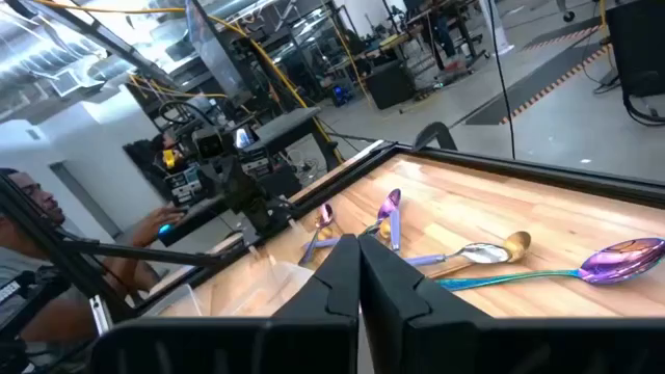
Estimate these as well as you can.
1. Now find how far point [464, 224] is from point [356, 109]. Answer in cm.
495
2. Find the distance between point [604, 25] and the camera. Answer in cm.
321
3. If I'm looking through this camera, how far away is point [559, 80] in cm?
274
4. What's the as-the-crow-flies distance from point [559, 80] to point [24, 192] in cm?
336
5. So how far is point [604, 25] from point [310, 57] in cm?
341
